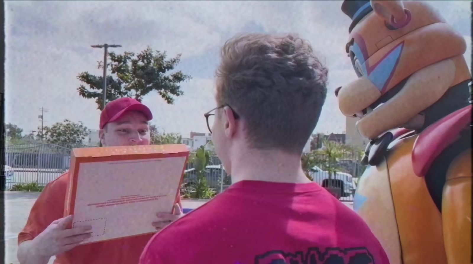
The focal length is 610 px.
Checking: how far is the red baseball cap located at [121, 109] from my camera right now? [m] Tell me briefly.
About 2.47 meters from the camera.
